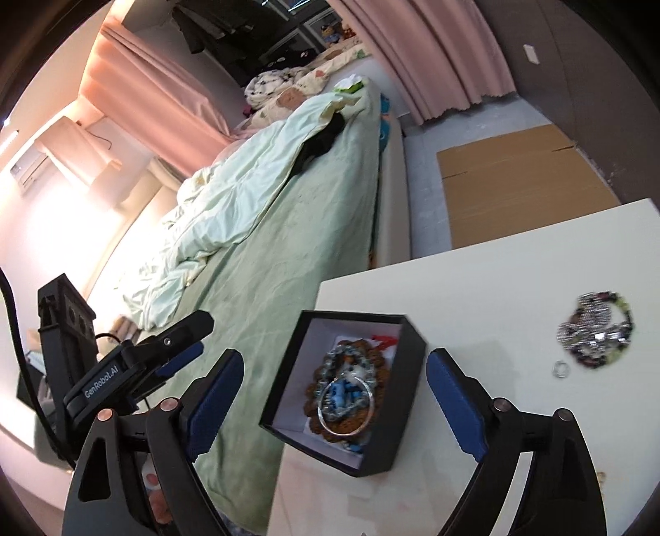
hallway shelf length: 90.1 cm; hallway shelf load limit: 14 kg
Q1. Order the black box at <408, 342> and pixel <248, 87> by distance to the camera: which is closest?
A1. The black box at <408, 342>

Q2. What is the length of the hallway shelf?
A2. The hallway shelf is 90.1 cm long.

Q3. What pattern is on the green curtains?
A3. The curtains are pink, not green, and they look plain.

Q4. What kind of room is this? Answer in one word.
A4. Bedroom

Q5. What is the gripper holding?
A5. Nothing, its jaws are open

